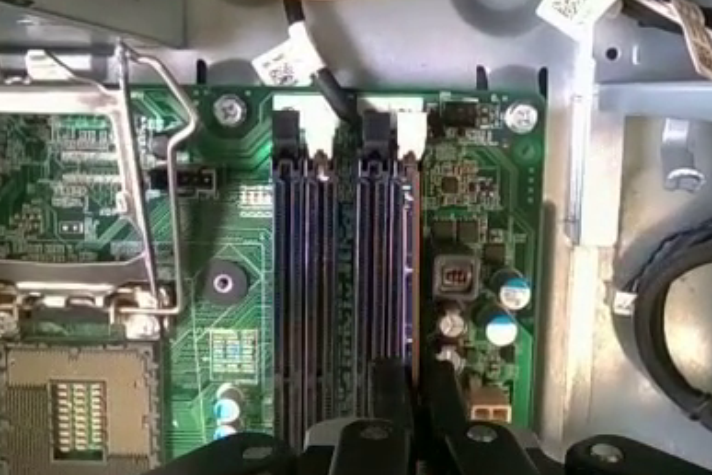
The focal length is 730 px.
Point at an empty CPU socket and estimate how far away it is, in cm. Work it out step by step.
Location: (74, 426)
Edges: (0, 419), (157, 419)
Size in pixels = 157 - 0 = 157 px
True size: about 4.1 cm
Distance from the camera = focal length * true size / size in pixels = 730 * 4.1 / 157 = 19.1 cm
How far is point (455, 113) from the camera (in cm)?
18.0
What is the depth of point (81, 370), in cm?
18.6
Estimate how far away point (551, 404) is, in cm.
20.3
